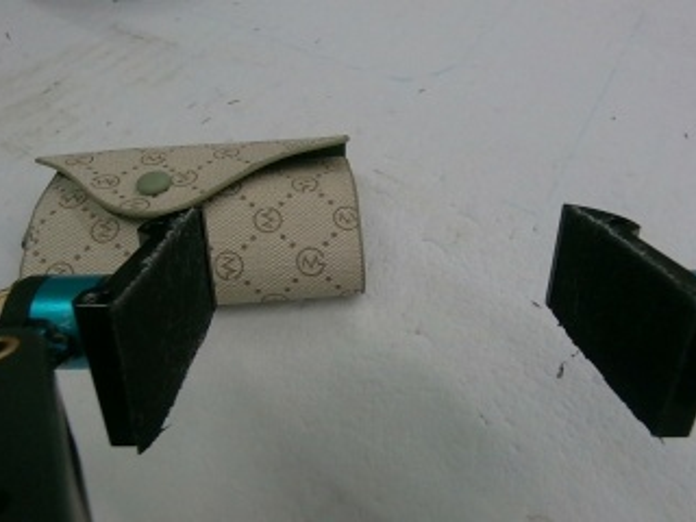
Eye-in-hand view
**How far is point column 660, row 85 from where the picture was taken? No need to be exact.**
approx. 24 centimeters

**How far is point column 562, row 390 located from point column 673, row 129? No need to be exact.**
approx. 16 centimeters

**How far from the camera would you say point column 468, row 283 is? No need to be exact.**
approx. 16 centimeters

